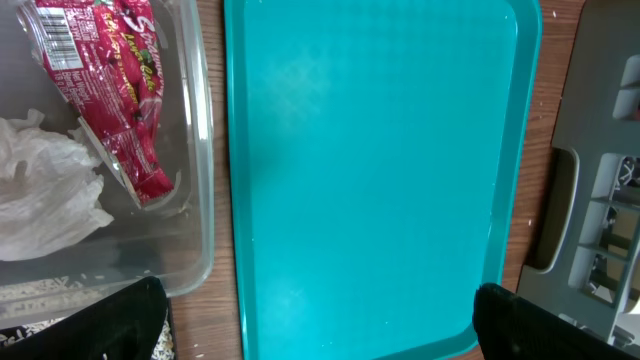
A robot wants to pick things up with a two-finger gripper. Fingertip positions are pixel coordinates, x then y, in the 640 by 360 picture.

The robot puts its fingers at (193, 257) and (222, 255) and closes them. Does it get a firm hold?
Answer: Yes

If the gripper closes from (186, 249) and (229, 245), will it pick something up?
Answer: Yes

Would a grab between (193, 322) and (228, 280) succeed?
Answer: No

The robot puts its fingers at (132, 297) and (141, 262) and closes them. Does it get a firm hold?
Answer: No

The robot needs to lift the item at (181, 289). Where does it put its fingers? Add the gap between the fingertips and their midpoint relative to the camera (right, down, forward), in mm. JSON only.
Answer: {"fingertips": [[176, 302], [186, 269]], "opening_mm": 31, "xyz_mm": [-119, 90, 276]}

